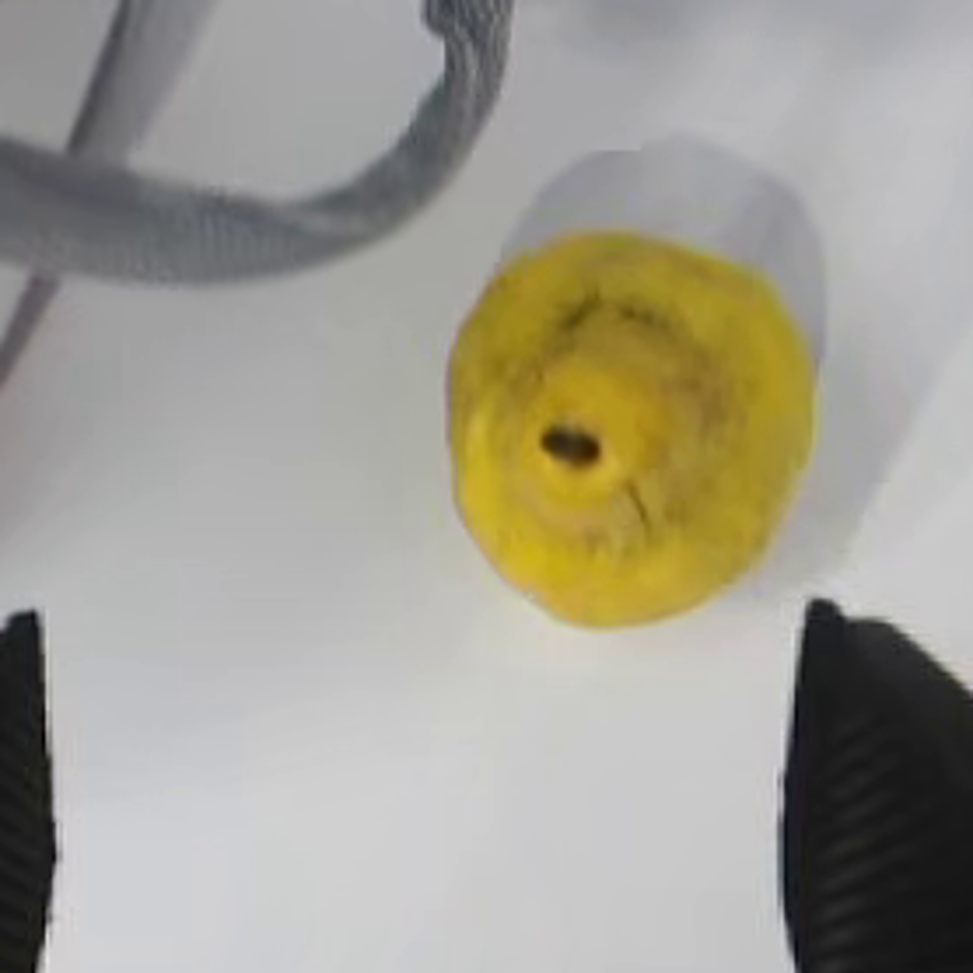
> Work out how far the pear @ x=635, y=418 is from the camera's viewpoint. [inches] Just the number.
11.6
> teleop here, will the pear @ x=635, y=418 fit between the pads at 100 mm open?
Yes
